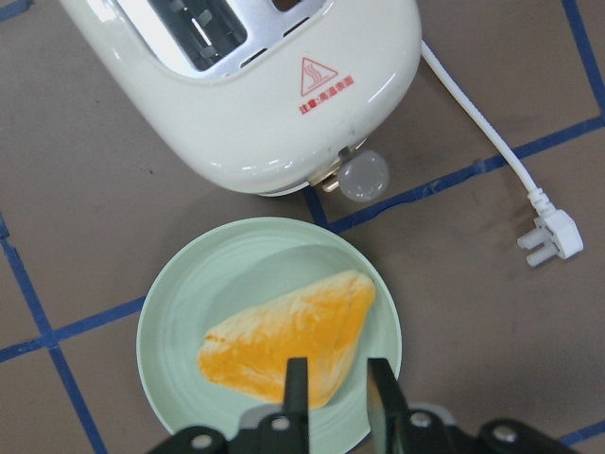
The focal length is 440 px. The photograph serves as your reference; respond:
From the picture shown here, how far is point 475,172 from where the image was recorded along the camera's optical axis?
1.109 feet

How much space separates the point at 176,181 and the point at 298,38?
192 mm

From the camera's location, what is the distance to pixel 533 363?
1.145ft

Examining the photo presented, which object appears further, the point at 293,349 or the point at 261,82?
the point at 293,349

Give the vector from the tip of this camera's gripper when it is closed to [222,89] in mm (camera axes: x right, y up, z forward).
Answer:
(-46, 116, 21)

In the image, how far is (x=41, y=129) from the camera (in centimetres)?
33.5

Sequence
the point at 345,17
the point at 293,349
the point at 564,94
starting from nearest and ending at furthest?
the point at 345,17
the point at 293,349
the point at 564,94

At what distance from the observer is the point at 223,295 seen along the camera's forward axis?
1.115ft

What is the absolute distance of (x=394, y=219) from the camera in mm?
340

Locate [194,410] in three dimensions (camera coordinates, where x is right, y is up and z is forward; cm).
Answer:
(-9.0, -14.7, 34.4)

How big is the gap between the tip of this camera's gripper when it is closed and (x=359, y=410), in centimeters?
20.2

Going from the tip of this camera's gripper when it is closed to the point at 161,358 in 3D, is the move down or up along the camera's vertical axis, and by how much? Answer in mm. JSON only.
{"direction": "down", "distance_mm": 44}

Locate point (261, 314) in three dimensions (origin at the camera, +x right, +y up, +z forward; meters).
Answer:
(-0.033, -0.065, 0.313)

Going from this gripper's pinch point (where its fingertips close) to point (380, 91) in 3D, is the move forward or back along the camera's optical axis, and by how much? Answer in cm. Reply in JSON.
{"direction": "forward", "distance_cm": 2.2}

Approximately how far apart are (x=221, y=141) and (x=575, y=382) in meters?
0.343

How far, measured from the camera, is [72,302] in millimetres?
346

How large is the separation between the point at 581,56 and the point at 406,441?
1.127 ft

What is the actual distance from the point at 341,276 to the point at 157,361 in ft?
0.516

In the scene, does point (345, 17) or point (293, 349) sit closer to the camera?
point (345, 17)

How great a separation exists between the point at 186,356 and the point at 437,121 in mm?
267

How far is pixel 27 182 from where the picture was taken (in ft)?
1.110

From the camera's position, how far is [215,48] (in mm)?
187

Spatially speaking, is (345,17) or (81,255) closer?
(345,17)

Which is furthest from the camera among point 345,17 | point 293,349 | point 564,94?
point 564,94

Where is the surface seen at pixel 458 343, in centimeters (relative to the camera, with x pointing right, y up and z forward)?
(12.0, -9.5, 34.7)

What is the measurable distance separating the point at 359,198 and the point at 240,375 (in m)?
0.181

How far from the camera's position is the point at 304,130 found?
0.182 m
